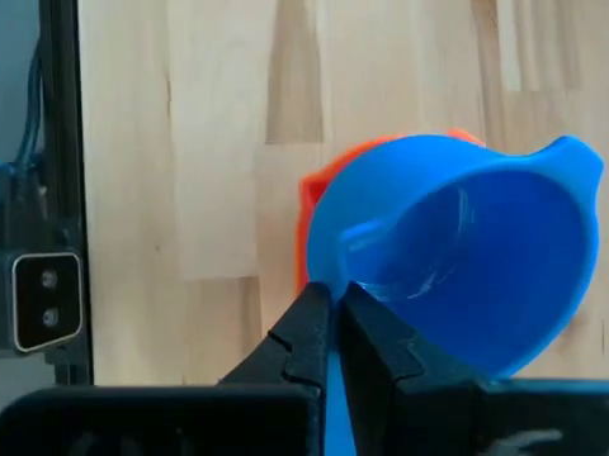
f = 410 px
### Compute the depth of the spot at (452, 114) in camera coordinates. [cm] A rough figure will do.
22 cm

### Along the viewing direction, how far away is the spot at (126, 376) (cm)? A rough figure will do.
22 cm

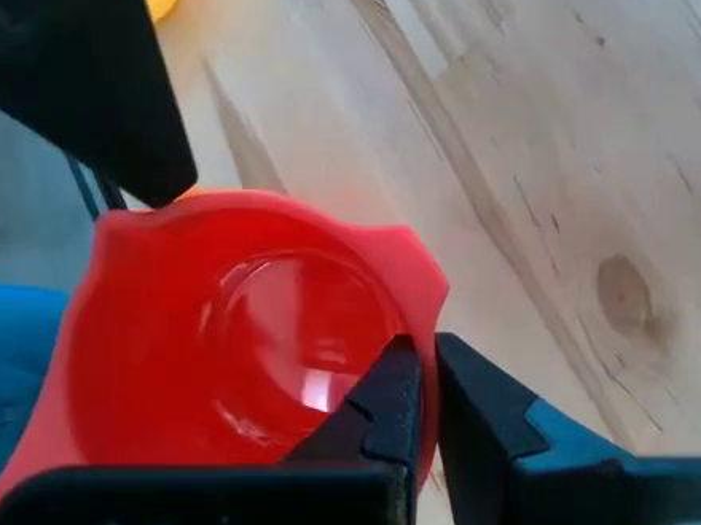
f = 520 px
### Compute the depth of the spot at (644, 212) in camera coordinates. [cm] A rough figure will do.
16 cm

### Along the viewing direction, how far away is the spot at (230, 13) (cm)? A rough figure will do.
27 cm

